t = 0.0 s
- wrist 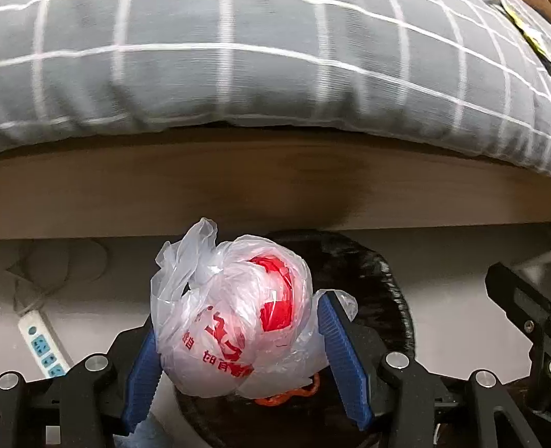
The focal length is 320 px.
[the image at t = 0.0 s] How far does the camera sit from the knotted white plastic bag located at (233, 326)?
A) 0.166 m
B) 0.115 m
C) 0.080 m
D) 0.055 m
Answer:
C
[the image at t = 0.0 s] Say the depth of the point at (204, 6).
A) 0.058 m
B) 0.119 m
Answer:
B
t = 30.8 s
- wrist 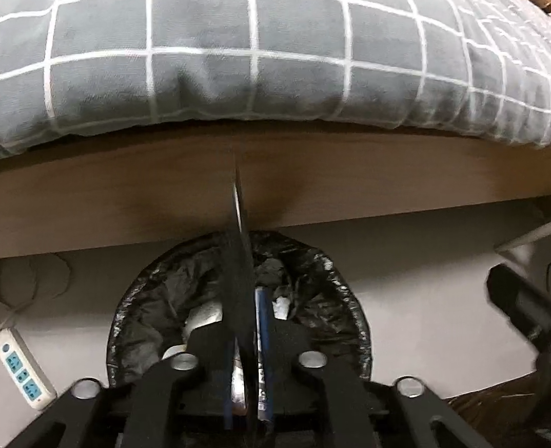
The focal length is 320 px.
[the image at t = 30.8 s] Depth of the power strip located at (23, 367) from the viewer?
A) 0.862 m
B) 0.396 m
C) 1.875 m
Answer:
B
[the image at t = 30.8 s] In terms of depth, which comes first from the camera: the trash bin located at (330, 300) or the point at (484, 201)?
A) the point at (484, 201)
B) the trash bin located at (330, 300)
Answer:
B
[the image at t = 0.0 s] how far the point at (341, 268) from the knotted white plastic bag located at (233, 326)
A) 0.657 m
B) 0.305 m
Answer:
B
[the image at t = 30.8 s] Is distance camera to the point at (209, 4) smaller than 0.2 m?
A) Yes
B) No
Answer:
A
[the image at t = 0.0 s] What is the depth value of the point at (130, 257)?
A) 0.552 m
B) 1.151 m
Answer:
A
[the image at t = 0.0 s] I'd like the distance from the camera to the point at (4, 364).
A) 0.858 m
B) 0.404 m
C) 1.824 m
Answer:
B
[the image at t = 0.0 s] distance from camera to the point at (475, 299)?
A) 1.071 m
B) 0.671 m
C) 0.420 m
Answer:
B
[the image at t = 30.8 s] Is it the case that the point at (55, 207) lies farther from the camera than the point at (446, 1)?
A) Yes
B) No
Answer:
A
